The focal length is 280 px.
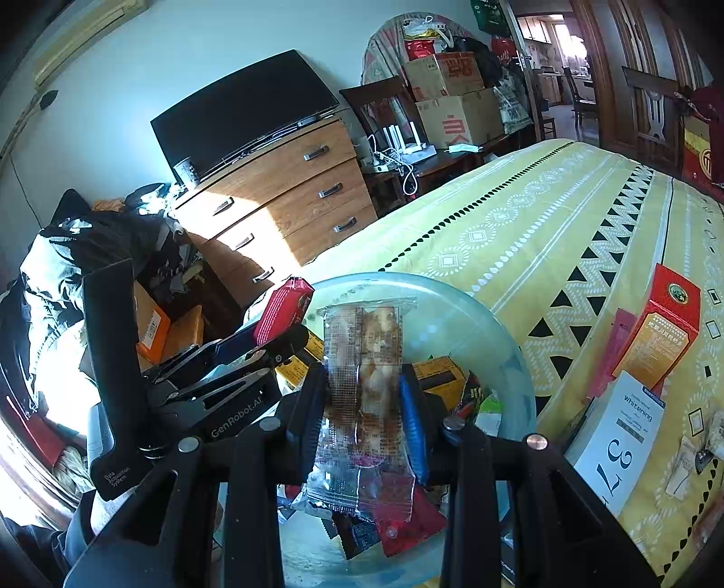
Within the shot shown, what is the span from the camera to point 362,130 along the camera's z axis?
134.8 centimetres

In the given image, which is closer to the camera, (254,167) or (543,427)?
(543,427)

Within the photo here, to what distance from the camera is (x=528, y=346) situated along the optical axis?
32.4cm

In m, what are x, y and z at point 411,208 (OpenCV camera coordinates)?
(0.125, -0.236, 0.672)

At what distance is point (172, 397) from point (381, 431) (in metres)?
0.112

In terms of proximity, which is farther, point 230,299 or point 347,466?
point 230,299

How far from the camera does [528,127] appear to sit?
1408mm

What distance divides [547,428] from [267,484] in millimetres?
314

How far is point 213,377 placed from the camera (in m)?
0.134

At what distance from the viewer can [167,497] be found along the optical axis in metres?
0.046

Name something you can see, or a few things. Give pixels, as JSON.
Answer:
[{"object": "orange box", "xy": [660, 339]}, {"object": "clear pastry wrapper", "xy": [366, 362]}]

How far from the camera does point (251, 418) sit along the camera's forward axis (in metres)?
0.118

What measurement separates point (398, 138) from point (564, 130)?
2.651 m

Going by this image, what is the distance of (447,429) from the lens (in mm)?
72

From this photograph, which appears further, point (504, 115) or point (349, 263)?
point (504, 115)

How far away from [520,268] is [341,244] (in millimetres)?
400

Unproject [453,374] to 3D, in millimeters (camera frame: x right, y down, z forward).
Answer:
(96, 77, 275)

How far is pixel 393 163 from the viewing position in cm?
120.5
